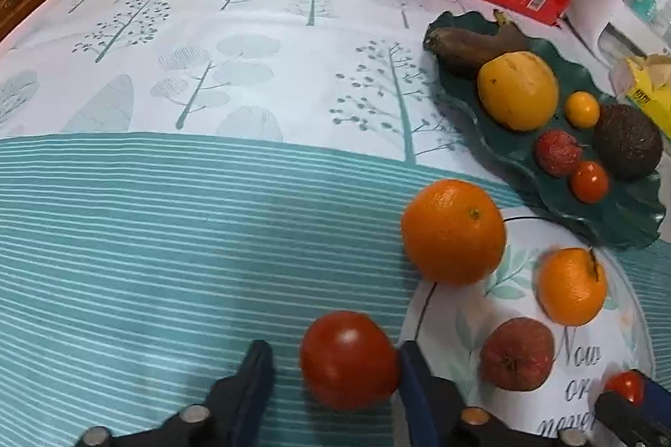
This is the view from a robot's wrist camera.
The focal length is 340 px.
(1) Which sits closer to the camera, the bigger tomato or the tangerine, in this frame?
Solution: bigger tomato
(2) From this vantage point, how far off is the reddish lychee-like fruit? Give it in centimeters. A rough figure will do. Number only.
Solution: 11
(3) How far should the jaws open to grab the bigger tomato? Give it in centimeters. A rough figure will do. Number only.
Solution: 3
